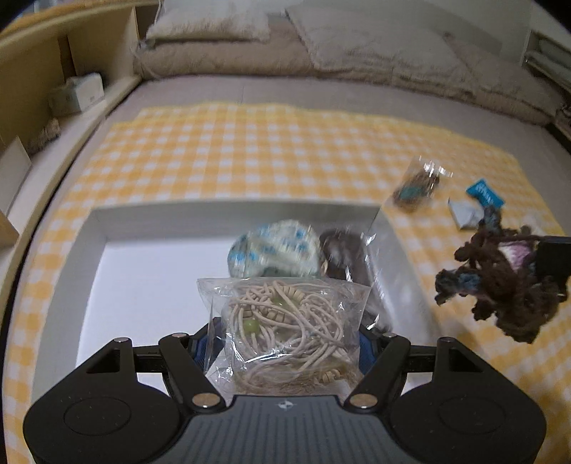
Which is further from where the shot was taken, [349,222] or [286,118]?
[286,118]

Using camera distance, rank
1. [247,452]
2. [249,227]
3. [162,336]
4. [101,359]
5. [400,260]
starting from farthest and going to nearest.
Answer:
[249,227]
[400,260]
[162,336]
[101,359]
[247,452]

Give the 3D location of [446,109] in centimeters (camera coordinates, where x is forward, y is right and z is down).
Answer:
(64.7, 52.5, -49.7)

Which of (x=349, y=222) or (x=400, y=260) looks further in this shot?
(x=349, y=222)

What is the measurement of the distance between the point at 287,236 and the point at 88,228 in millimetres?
203

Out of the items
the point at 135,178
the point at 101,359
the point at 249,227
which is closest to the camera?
the point at 101,359

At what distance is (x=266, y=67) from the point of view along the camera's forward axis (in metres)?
0.61

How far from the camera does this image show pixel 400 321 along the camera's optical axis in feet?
0.77

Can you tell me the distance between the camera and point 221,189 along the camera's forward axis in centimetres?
33.0

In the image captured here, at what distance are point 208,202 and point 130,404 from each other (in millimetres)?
217

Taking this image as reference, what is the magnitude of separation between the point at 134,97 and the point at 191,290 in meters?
0.62

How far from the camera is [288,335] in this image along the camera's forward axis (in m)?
0.12

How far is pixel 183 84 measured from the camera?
0.57m

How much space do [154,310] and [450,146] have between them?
0.64 m

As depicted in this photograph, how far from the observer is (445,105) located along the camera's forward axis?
26.26 inches

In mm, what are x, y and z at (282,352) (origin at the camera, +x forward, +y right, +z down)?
(117, -2, 42)

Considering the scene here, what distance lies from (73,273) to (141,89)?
2.142 feet

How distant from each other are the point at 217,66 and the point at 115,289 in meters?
0.69

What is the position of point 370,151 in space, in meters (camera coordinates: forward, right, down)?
(0.431, 0.150, -0.195)

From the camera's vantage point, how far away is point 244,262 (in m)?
0.22

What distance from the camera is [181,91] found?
1.740ft

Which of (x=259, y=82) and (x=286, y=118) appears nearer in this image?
(x=286, y=118)

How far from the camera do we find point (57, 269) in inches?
8.74
